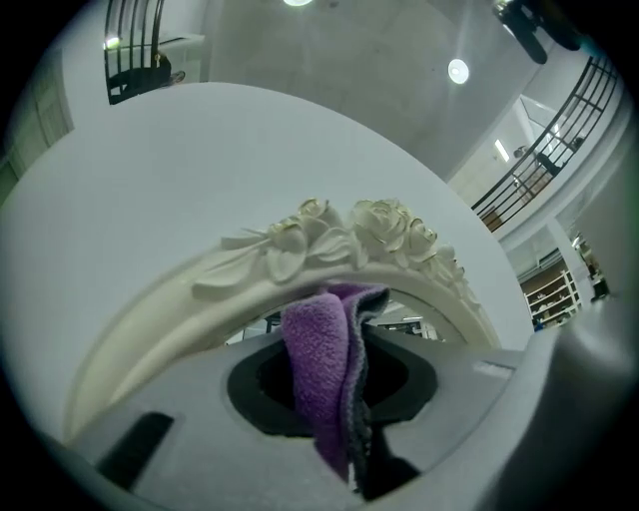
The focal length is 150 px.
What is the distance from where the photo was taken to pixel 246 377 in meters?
0.049

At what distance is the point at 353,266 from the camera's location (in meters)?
0.114

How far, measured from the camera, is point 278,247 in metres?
0.092

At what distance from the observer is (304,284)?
9.7 centimetres

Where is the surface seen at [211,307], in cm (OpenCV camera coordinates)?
(-6.0, 2.9, 6.7)

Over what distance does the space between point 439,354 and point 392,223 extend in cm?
10.8

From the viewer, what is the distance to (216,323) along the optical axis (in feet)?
0.225

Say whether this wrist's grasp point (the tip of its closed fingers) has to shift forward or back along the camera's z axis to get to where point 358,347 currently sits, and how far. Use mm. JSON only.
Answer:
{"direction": "back", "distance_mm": 37}

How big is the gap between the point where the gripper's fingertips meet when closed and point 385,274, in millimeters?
62

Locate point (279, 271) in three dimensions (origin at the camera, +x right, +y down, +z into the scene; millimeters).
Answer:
(-27, 11, 89)

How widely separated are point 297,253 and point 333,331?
5.2 centimetres

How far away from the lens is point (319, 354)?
0.068m

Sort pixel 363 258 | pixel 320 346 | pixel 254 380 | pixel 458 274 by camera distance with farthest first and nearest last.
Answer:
pixel 458 274 → pixel 363 258 → pixel 320 346 → pixel 254 380

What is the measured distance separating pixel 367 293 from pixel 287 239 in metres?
0.064

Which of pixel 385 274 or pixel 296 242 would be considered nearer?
pixel 296 242

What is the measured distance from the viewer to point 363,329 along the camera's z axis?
8.6 cm

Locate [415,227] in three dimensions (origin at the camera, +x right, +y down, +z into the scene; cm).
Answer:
(9.3, -2.7, 13.6)

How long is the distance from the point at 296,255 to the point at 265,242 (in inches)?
0.84

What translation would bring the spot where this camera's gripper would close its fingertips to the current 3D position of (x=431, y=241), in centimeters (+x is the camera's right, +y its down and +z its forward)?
(10.7, -6.7, 2.9)

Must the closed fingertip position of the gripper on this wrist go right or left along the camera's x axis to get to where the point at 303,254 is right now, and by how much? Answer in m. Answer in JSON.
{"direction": "left", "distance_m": 0.021}

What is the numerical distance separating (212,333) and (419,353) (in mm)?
110

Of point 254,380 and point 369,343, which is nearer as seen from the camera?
point 254,380

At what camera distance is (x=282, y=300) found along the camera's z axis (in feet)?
0.303

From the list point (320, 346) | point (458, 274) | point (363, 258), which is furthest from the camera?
point (458, 274)

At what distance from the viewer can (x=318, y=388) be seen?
63 millimetres

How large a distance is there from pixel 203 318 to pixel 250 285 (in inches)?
1.25
